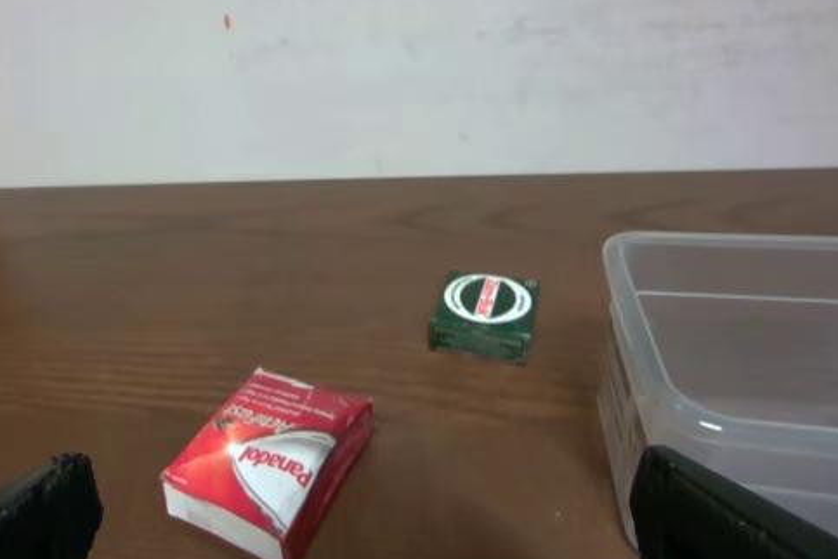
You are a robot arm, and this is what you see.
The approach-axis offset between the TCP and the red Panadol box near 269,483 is 11cm.
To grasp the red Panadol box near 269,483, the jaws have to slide left.
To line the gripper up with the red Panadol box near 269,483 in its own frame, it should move 4cm to the left and 12cm down.
